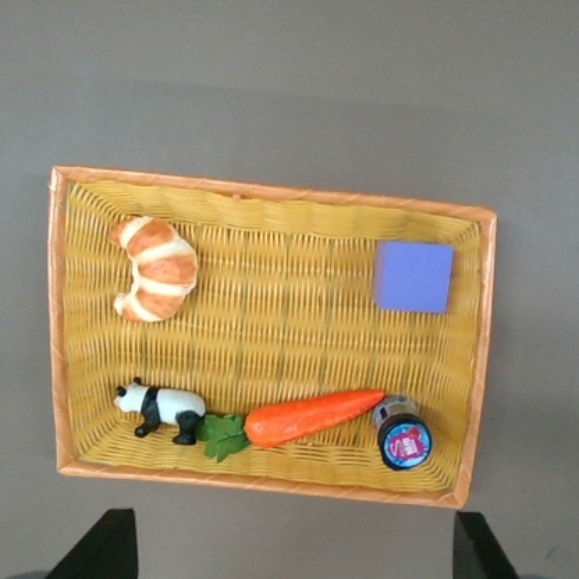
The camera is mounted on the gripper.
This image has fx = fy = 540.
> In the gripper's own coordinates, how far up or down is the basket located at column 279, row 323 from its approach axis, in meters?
up 0.045 meters
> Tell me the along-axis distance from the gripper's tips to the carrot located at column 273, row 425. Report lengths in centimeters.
~36.2 centimeters
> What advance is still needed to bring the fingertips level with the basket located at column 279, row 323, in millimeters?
~389 millimeters
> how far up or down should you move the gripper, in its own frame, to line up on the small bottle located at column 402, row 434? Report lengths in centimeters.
down 5.0 centimeters
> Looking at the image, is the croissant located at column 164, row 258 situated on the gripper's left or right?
left
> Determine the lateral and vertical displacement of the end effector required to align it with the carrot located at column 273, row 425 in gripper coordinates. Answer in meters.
left 0.045 meters, down 0.053 meters
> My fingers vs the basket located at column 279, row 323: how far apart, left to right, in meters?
left 0.041 meters
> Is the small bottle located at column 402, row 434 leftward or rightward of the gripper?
right
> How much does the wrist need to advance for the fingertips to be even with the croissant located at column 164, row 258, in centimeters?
~33.3 centimeters
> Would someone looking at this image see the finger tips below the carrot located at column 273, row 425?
yes
